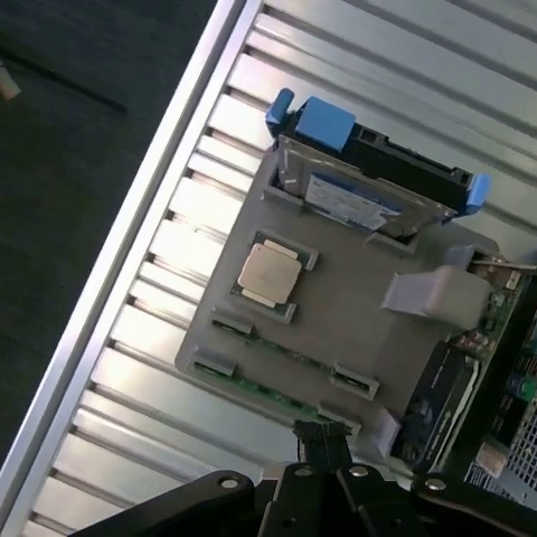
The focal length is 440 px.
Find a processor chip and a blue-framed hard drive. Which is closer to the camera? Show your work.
Processor chip: pixel (270, 272), depth ≈ 35.6 cm
Blue-framed hard drive: pixel (378, 186), depth ≈ 23.3 cm
Depths: 23.3 < 35.6
Closer: blue-framed hard drive
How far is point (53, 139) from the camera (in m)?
1.22
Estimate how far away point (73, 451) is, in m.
0.37
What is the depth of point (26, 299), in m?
1.20
